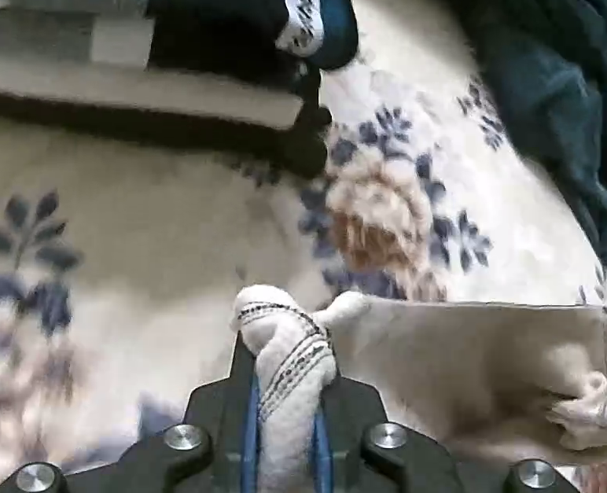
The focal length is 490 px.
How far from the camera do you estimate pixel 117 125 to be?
0.950 ft

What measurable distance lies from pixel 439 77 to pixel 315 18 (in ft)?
0.950

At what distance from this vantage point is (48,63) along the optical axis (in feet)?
0.741

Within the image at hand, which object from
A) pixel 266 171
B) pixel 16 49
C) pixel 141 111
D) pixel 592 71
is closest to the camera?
pixel 16 49

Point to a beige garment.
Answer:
(480, 358)

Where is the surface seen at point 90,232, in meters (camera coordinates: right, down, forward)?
(-0.126, -0.008, 0.270)

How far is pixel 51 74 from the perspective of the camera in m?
0.234

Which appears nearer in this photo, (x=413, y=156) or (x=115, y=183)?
(x=115, y=183)

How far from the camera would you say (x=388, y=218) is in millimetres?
383

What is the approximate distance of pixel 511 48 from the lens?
48.5 centimetres

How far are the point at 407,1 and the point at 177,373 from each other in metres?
0.494

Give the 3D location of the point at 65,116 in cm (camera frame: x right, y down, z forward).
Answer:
(-15.1, -8.2, 27.5)

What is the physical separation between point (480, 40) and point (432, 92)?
0.125 m

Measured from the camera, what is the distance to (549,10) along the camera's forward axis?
0.457m

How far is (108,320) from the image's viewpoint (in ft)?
0.842

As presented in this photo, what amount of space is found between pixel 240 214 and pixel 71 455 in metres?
0.187

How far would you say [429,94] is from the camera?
0.469 m
